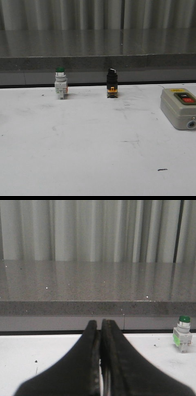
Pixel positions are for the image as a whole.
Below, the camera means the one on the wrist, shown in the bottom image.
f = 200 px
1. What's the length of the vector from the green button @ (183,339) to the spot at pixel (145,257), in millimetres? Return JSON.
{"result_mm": 754}
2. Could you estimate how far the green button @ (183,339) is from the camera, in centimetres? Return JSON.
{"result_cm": 45.6}
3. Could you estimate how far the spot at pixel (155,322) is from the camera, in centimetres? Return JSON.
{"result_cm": 55.6}
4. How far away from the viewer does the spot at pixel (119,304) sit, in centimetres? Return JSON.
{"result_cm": 52.1}
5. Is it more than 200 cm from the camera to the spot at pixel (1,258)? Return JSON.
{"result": false}
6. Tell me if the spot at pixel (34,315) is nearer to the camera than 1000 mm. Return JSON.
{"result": true}
